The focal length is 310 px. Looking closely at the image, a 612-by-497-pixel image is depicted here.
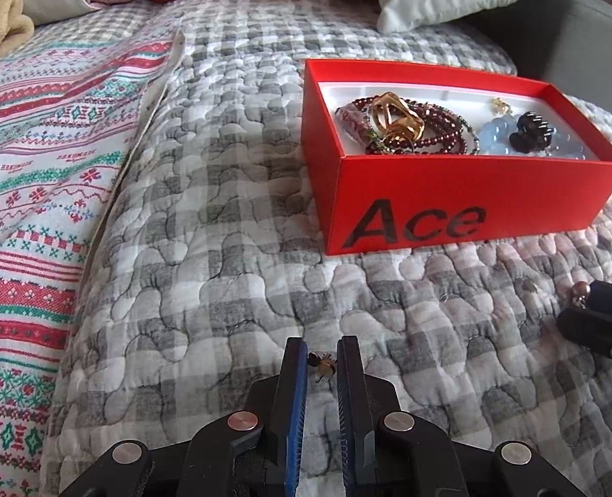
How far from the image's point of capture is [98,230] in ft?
0.787

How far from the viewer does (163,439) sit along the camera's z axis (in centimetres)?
11.9

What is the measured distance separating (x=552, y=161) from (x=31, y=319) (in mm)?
312

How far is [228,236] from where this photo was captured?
0.594 feet

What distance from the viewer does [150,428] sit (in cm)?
12.1

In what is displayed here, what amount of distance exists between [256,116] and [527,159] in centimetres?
17.7

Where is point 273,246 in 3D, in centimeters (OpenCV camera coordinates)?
(-1.5, -0.1, 17.8)

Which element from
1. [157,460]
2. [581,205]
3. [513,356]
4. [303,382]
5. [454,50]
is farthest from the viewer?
[454,50]

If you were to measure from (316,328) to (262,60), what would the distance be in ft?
0.897

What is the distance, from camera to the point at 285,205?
0.196 m

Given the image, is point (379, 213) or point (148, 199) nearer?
point (379, 213)

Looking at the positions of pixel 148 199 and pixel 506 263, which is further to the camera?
pixel 148 199

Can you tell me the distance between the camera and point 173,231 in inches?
7.22

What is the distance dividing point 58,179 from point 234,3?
42.0 centimetres

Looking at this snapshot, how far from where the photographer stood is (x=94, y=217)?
24.2 centimetres

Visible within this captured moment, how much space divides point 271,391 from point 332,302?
6.8cm

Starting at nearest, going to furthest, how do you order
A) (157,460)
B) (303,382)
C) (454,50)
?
(157,460), (303,382), (454,50)

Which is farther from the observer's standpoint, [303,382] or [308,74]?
[308,74]

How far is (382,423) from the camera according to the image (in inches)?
3.09

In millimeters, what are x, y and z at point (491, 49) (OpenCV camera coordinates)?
(259, -282, 429)

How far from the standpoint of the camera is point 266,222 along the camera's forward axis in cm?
18.7

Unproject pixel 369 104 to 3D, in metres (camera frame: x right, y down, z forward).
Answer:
(0.032, -0.074, 0.181)

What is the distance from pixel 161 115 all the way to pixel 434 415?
0.276 m
